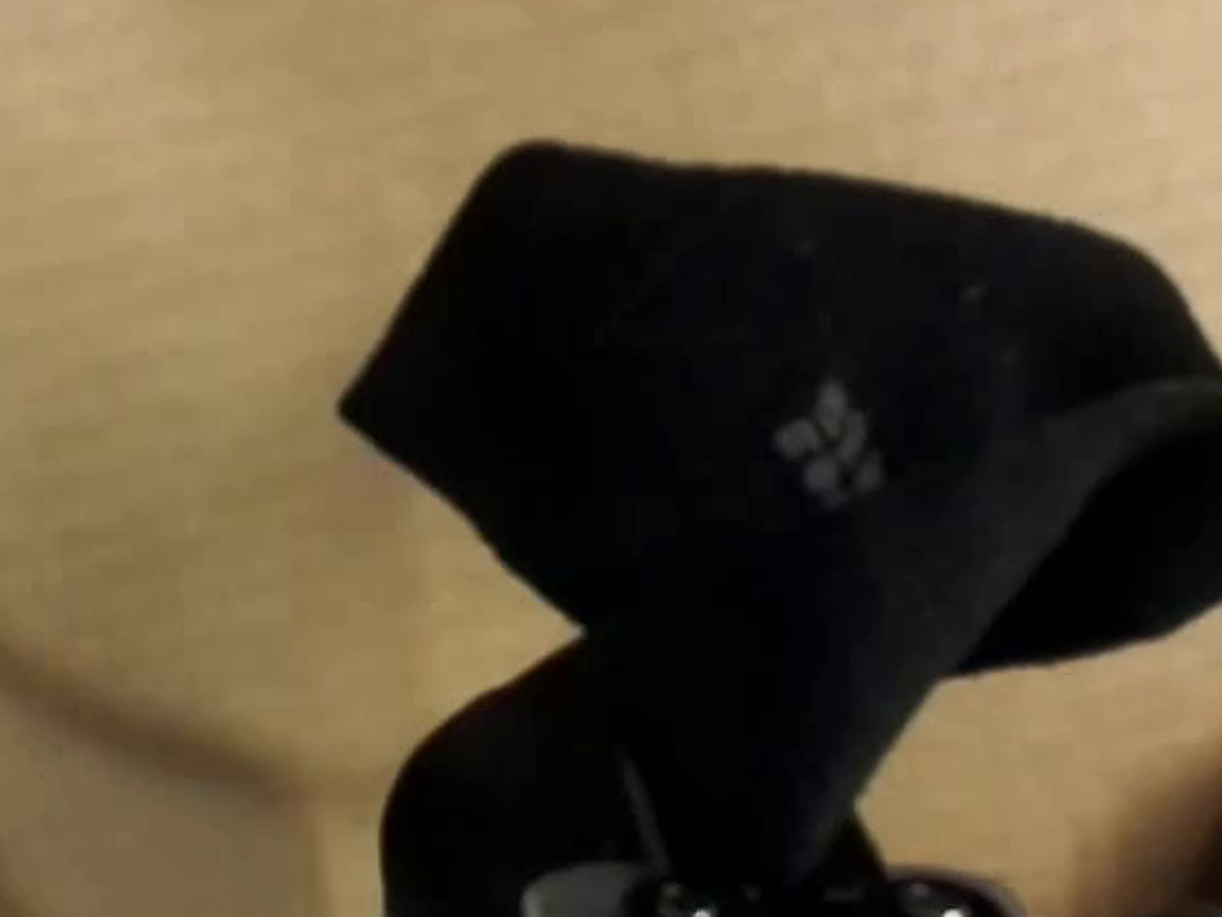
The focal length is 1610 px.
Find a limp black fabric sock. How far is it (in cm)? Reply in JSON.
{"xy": [827, 418], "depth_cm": 13.1}
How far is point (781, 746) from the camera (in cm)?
13.5
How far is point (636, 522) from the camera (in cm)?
13.7
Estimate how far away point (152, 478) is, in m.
0.21
